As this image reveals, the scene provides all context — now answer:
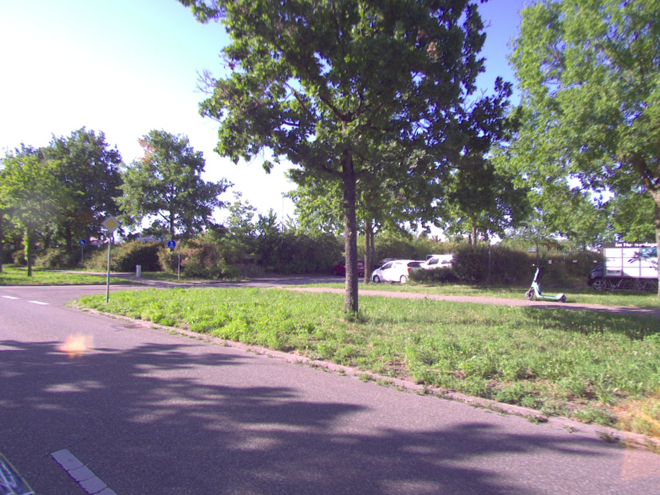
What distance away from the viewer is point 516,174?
15335 millimetres

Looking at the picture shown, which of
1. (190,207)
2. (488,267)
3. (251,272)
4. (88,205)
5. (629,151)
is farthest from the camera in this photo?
(88,205)

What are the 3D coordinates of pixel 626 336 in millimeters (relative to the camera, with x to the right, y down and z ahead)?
(5496, 1601, 7873)

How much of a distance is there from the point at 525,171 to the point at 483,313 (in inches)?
237

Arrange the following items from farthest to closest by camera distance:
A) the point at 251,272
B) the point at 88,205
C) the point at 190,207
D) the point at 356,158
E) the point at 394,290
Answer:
the point at 88,205, the point at 251,272, the point at 190,207, the point at 394,290, the point at 356,158

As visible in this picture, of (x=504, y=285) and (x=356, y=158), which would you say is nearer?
(x=356, y=158)

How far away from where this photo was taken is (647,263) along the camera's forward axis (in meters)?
16.7

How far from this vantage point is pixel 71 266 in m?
43.9

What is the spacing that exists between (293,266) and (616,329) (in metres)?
31.2

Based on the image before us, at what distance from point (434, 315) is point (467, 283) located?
11.7 metres

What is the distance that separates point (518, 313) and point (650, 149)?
689 cm

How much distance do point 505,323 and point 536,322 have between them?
2.37 feet

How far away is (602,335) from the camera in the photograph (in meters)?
7.96

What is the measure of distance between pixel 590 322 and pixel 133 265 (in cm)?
3597

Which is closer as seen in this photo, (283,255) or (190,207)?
(190,207)

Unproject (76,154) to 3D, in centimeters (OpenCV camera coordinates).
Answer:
(-2478, -879, 4117)

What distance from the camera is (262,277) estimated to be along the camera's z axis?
36.3m

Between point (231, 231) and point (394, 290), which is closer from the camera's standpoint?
point (394, 290)

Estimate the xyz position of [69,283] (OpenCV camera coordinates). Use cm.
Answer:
(-1506, 203, 2435)

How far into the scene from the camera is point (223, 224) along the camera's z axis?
37.2 meters

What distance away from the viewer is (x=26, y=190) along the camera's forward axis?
26041 mm

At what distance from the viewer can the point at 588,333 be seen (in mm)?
8278

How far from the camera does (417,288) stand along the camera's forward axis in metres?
19.9
